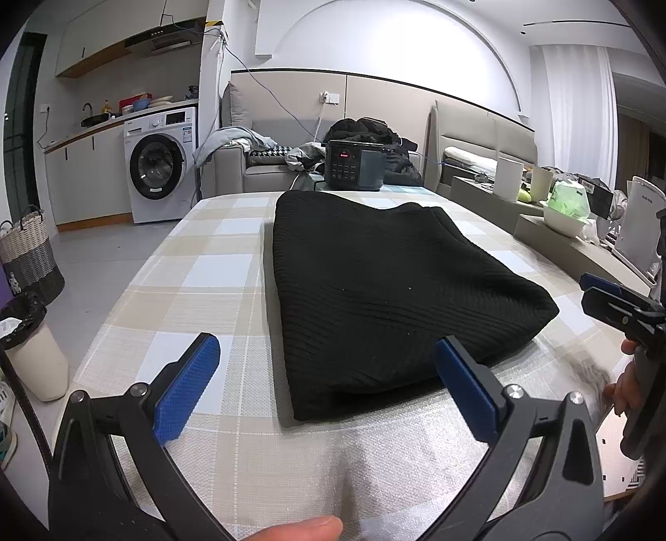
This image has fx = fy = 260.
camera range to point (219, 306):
0.223 m
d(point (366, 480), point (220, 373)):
0.117 m
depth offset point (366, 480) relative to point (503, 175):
-0.541 m
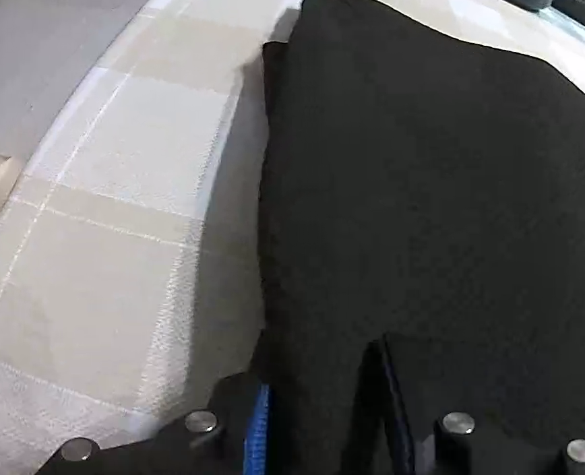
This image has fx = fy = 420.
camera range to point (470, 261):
0.140 m
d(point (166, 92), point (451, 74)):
0.161 m
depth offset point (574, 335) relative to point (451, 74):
-0.086 m
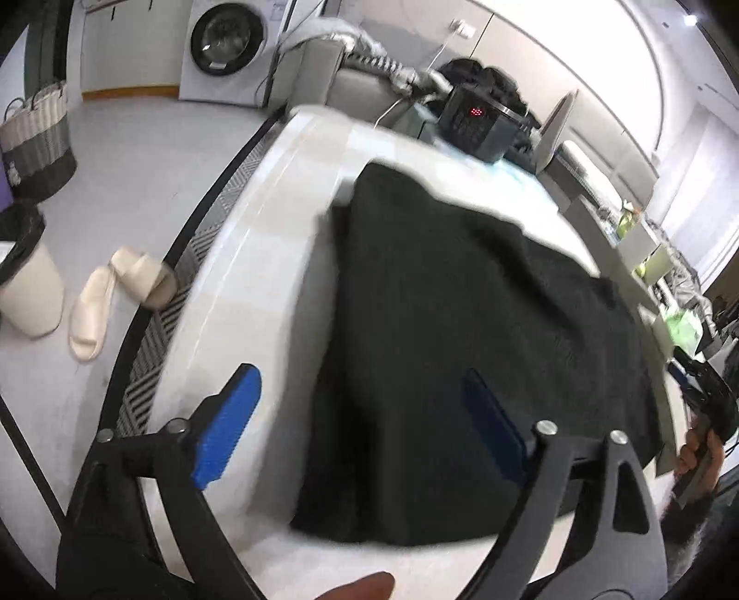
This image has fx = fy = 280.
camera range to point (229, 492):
0.108 m
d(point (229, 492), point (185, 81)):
2.081 m
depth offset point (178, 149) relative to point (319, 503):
0.912 m
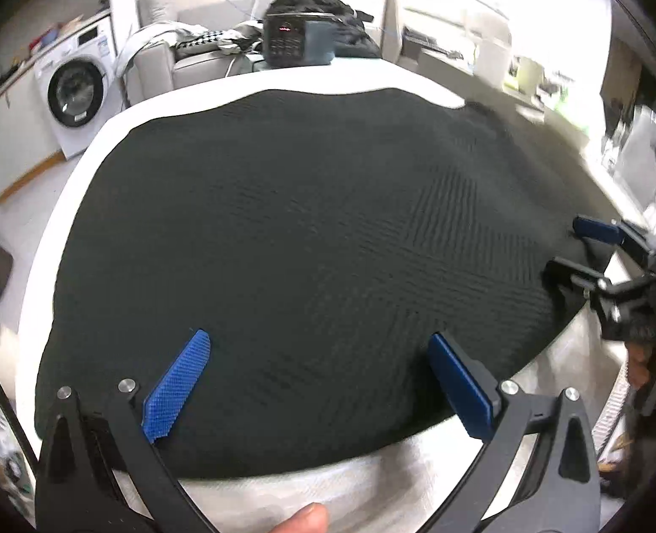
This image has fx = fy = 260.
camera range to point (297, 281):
0.129 m
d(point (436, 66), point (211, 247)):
0.947 m
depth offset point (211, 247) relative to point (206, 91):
-0.203 m
